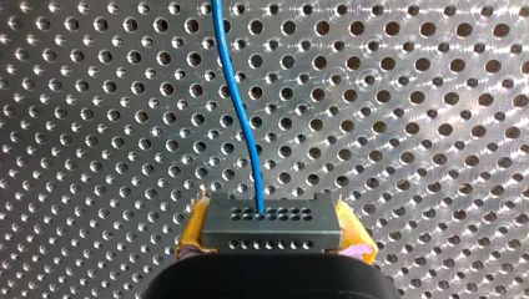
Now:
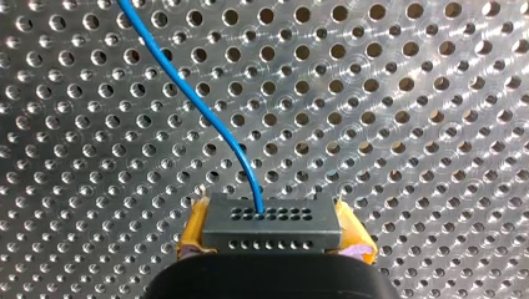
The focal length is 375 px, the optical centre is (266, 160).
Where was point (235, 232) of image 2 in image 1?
moved
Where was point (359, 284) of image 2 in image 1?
on the gripper
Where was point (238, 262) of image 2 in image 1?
on the gripper
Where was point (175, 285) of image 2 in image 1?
on the gripper
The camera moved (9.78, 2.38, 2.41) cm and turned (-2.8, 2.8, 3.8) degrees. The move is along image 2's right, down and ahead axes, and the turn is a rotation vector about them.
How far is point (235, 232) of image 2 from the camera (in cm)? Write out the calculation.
In image 1: it moved, so can't triangulate
Depth ~ 11.8 cm
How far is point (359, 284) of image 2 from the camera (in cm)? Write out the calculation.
In image 1: it moves with the camera, so can't triangulate
Depth ~ 8.3 cm
